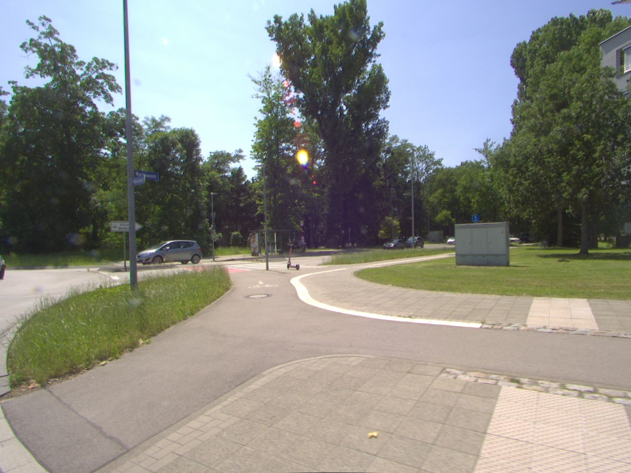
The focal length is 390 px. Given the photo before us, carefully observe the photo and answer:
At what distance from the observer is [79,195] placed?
35.0m

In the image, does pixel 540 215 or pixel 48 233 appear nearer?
pixel 540 215

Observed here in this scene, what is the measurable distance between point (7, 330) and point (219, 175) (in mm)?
48815

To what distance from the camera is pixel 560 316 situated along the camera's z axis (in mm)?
6097

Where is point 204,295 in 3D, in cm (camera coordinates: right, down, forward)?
(-255, 129, 898)

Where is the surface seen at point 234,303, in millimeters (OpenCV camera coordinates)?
(-1853, 1492, 8943)

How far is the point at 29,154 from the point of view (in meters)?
34.8

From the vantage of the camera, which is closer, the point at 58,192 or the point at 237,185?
the point at 58,192

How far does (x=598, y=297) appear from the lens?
747 centimetres

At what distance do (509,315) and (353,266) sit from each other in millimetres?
13752

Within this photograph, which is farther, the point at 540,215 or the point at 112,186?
the point at 112,186

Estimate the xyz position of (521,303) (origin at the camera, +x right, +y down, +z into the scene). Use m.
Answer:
(3.95, 1.24, 7.26)

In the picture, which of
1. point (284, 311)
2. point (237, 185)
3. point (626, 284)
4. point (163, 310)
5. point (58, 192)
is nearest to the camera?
point (163, 310)

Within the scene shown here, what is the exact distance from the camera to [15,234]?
1380 inches

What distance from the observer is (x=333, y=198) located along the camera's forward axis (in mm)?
52826

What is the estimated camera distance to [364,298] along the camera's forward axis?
28.6ft

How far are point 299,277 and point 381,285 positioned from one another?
434cm

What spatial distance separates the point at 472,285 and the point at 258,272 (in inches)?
436

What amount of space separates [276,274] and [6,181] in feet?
107

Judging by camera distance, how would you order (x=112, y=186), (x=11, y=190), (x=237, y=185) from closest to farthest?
1. (x=11, y=190)
2. (x=112, y=186)
3. (x=237, y=185)

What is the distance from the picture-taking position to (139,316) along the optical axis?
6.17 m

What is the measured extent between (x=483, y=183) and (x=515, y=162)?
30149mm

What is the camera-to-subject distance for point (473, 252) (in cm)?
1545
